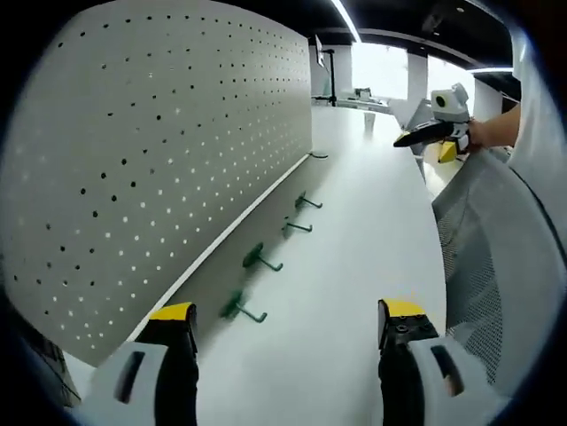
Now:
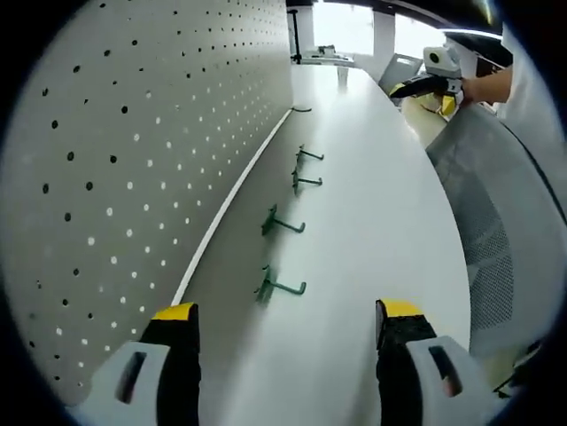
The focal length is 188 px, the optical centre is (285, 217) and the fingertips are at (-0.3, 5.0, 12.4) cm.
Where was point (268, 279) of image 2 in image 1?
[236, 303]
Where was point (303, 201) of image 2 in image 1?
[289, 244]
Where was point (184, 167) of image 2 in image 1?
[188, 199]
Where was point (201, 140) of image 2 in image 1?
[206, 179]
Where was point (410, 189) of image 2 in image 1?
[401, 242]
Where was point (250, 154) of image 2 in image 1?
[254, 196]
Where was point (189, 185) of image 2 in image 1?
[190, 214]
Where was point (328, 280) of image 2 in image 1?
[293, 312]
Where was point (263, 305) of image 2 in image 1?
[227, 323]
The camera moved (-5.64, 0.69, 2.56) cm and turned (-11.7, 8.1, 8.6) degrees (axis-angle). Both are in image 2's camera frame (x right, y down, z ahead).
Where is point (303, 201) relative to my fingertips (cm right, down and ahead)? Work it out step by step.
Match in image 1: (289, 244)
Lens distortion: small
Corrected for the turn = (289, 244) rotated by (11.7, -8.1, -8.6) degrees = (264, 207)
Shift in x = 264 - 303 = -39 px
Pixels from centre = 264 - 285 = -21 px
Depth = (focal length * move right - pixels from centre * move ahead) / shift = (188 * (-5.64) - (-21) * 2.56) / (-39) = (-1060.32 - (-53.76)) / (-39) = -1006.56 / (-39) = 25.8 cm
Right of the camera = (x - centre x) * depth / focal length = (303 - 285) * 25.8 / 188 = 2.5 cm
Down from the camera = (y - centre y) * depth / focal length = (201 - 217) * 25.8 / 188 = -2.2 cm
From the fingertips = (right, down, depth) - fingertips = (2.5, -2.2, 25.8) - (-0.3, 5.0, 12.4) = (2.8, -7.2, 13.4) cm
Between the fingers? no
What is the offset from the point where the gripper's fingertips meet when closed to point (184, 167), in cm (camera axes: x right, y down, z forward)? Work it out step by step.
Match in image 1: (188, 199)
Lens distortion: large, but it mostly cancels out here
Corrected for the turn = (188, 199) rotated by (11.7, -8.1, -8.6) degrees = (142, 175)
Shift in x = 142 - 184 = -42 px
Pixels from centre = 142 - 285 = -143 px
Depth = (focal length * move right - pixels from centre * move ahead) / shift = (188 * (-5.64) - (-143) * 2.56) / (-42) = (-1060.32 - (-366.08)) / (-42) = -694.24 / (-42) = 16.5 cm
Right of the camera: about -10.2 cm
Down from the camera: about -5.0 cm
From the fingertips = (right, down, depth) - fingertips = (-10.2, -5.0, 16.5) - (-0.3, 5.0, 12.4) = (-9.9, -10.0, 4.1) cm
Between the fingers? no
